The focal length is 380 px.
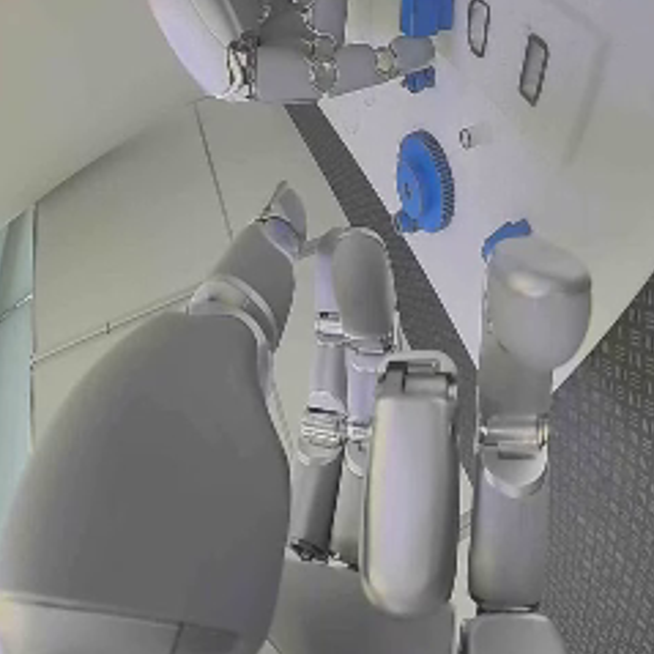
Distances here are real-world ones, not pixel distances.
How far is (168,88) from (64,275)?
805 millimetres

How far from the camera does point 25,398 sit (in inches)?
48.04

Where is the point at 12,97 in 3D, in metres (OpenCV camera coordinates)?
(-0.942, -0.596, 0.792)

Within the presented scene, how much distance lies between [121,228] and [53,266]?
1.171ft

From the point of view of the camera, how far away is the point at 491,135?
0.19 meters

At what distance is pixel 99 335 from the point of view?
1241 mm

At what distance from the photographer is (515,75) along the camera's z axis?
14.4 cm

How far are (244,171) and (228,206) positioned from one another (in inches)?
7.11

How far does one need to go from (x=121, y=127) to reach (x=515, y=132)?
1361mm

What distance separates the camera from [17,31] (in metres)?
0.68

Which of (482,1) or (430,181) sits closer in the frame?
(482,1)

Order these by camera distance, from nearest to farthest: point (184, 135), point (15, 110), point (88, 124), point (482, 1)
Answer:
point (482, 1) → point (15, 110) → point (88, 124) → point (184, 135)

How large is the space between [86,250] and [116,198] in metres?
0.26

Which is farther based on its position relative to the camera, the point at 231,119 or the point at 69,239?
the point at 231,119

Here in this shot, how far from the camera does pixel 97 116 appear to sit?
104.1cm

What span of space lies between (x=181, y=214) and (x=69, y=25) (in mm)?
804

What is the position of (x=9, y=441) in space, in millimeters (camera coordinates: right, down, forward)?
(-1306, 384, 1140)

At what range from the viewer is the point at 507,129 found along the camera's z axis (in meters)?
0.17

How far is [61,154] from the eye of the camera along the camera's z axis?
105.5 cm

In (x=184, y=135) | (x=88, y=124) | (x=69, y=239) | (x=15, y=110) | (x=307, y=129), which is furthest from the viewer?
(x=184, y=135)

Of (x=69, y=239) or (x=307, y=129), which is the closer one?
(x=307, y=129)

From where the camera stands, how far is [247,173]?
1.59 m

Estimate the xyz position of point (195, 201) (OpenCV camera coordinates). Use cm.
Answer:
(-57.1, -45.3, 153.5)
